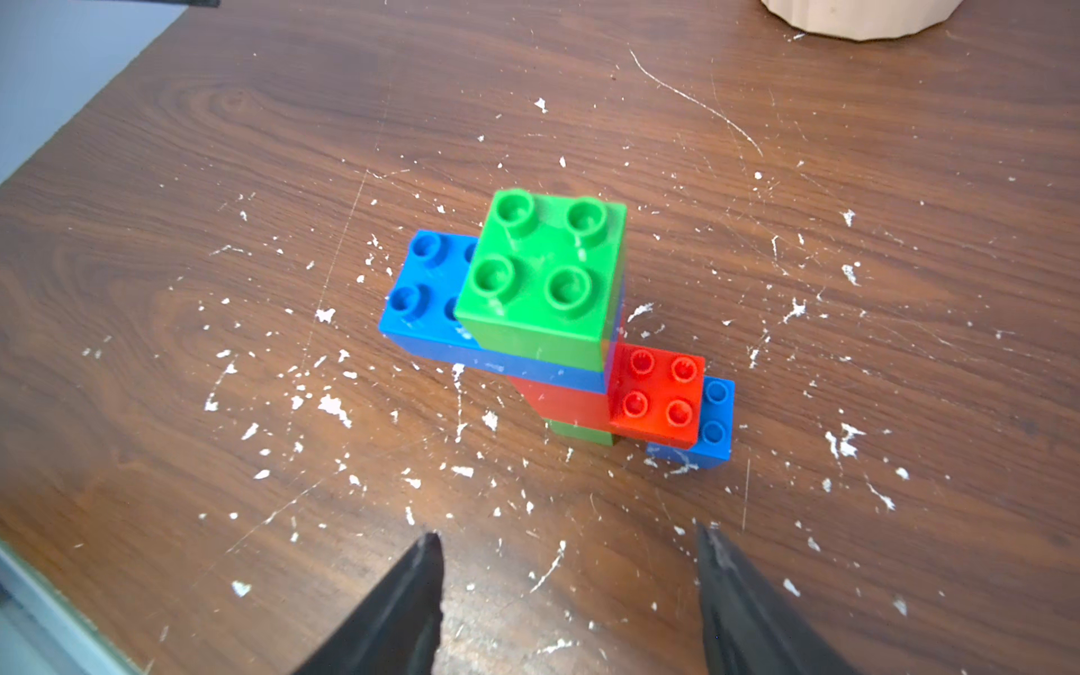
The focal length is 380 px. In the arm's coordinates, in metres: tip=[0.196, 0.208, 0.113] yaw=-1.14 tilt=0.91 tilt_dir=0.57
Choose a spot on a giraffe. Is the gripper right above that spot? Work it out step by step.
Giraffe: at (556, 327)
Going straight down, the gripper lands at: (595, 544)
Gap right in the image ≈ 0.006 m (measured in the arm's xy plane; from this camera angle, the point appears left of the landing spot)
Gap up in the image ≈ 0.039 m
Image right, in the arm's axes = (cos(yaw), sin(yaw)) = (cos(-1.14), sin(-1.14)) = (0.418, -0.909)
Image up, in the arm's axes = (-sin(yaw), cos(yaw)) = (0.909, 0.418)
Move = gap right × image right + gap up × image up = 0.006 × (0.418, -0.909) + 0.039 × (0.909, 0.418) = (0.038, 0.011) m
Target = tip + move = (0.196, 0.208) + (0.038, 0.011) = (0.234, 0.219) m
Distance to move = √(0.038² + 0.011²) = 0.040 m
Lined up (within 0.02 m)? 0.040 ≥ 0.02, so no
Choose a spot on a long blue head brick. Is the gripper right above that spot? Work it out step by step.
Long blue head brick: at (421, 286)
Going straight down, the gripper lands at: (595, 544)
Gap right in the image ≈ -0.034 m
Gap up in the image ≈ 0.062 m
Image right, in the arm's axes = (cos(yaw), sin(yaw)) = (cos(-1.14), sin(-1.14)) = (0.418, -0.909)
Image up, in the arm's axes = (-sin(yaw), cos(yaw)) = (0.909, 0.418)
Move = gap right × image right + gap up × image up = -0.034 × (0.418, -0.909) + 0.062 × (0.909, 0.418) = (0.042, 0.057) m
Target = tip + move = (0.196, 0.208) + (0.042, 0.057) = (0.238, 0.265) m
Distance to move = √(0.042² + 0.057²) = 0.071 m
Lined up (within 0.02 m)? 0.071 ≥ 0.02, so no
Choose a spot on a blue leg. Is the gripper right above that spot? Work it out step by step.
Blue leg: at (716, 421)
Going straight down, the gripper lands at: (595, 544)
Gap right in the image ≈ 0.053 m
Gap up in the image ≈ 0.044 m
Image right, in the arm's axes = (cos(yaw), sin(yaw)) = (cos(-1.14), sin(-1.14)) = (0.418, -0.909)
Image up, in the arm's axes = (-sin(yaw), cos(yaw)) = (0.909, 0.418)
Move = gap right × image right + gap up × image up = 0.053 × (0.418, -0.909) + 0.044 × (0.909, 0.418) = (0.062, -0.030) m
Target = tip + move = (0.196, 0.208) + (0.062, -0.030) = (0.258, 0.178) m
Distance to move = √(0.062² + (-0.030)²) = 0.069 m
Lined up (within 0.02 m)? 0.069 ≥ 0.02, so no
